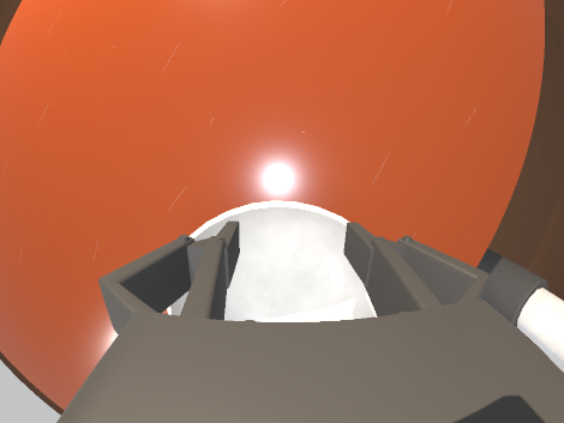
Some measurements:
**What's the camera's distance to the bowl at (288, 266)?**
20 centimetres

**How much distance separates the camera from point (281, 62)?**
17 centimetres

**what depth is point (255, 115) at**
18 centimetres

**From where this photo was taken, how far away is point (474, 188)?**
19 centimetres

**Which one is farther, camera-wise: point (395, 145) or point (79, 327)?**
Point (79, 327)

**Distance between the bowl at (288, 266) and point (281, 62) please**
16 centimetres

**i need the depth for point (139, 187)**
19 centimetres

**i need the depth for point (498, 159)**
19 centimetres

